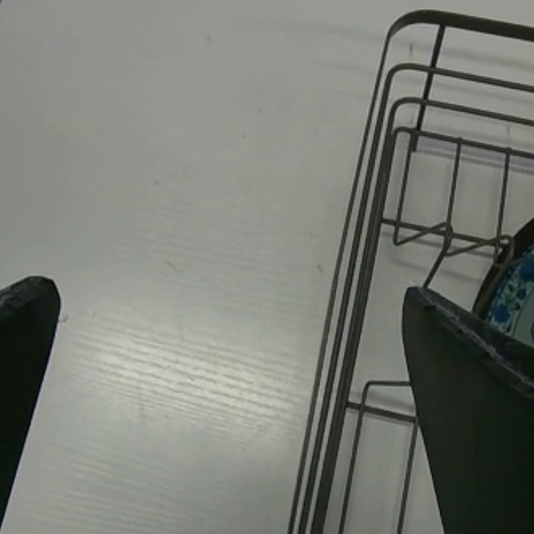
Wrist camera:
- In what sideways direction, relative to this photo, does the rack seen at x=516, y=117 have to be moved to line up with the gripper?
- Left
- fingertips past the rack seen at x=516, y=117 after moving the gripper 20 in forward? Answer yes or no.
- Yes
